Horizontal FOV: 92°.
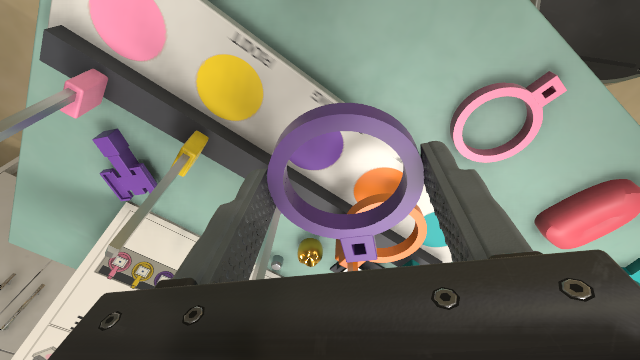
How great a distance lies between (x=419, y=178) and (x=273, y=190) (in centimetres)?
6.9

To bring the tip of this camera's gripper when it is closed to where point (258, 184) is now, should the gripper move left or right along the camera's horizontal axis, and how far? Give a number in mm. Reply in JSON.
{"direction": "left", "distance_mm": 40}

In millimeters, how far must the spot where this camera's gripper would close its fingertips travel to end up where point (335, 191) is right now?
174

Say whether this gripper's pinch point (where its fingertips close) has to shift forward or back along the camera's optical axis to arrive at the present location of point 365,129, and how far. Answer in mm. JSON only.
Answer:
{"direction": "back", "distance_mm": 25}

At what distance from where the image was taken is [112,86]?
25.3 centimetres

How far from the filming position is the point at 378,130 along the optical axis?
0.417 ft

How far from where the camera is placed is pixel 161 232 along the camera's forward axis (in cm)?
37.7

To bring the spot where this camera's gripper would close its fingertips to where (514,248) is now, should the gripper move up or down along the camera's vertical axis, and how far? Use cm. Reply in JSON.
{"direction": "down", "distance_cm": 2.0}

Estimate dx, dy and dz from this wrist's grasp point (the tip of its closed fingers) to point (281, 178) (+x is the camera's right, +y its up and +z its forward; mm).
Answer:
(-30, -2, -7)

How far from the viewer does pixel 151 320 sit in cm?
6.6

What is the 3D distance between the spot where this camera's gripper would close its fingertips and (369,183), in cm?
16.8

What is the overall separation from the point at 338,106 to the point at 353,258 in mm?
89

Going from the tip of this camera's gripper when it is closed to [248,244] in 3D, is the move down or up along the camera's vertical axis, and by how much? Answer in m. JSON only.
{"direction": "down", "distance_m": 0.028}

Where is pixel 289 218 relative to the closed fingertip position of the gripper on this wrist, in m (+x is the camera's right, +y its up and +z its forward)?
(-0.028, -0.023, 0.008)

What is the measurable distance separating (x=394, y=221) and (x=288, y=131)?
71 mm

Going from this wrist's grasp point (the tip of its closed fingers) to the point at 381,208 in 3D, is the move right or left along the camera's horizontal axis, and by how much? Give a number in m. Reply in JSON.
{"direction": "right", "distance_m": 0.021}

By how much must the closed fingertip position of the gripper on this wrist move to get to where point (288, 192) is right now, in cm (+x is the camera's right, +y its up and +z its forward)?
(-2.8, -0.9, 0.3)

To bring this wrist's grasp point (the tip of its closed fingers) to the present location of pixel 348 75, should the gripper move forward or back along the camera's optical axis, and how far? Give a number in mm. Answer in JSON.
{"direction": "forward", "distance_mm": 114}

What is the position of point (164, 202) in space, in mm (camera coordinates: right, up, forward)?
(-187, -27, 371)

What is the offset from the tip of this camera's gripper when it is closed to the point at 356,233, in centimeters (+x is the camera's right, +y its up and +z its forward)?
(0.8, -3.1, 1.2)
